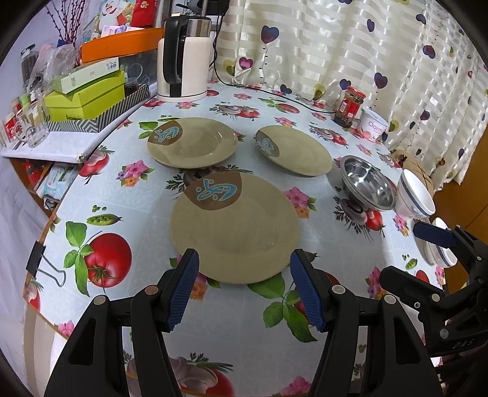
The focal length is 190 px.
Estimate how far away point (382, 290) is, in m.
0.19
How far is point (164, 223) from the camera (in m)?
0.21
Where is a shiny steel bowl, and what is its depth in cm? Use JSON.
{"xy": [363, 182], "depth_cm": 31.0}
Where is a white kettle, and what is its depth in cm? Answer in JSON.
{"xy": [183, 51], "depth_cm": 30.6}
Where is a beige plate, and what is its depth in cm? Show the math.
Location: (241, 225)
Opposite edges: (172, 212), (297, 243)
Size in the image = sqrt((297 - 172)^2 + (243 - 212)^2) = 129 px
True size ≈ 14.6 cm
Distance = focal length * true size / size in the image = 190 * 14.6 / 129 = 21.5 cm
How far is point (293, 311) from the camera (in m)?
0.17
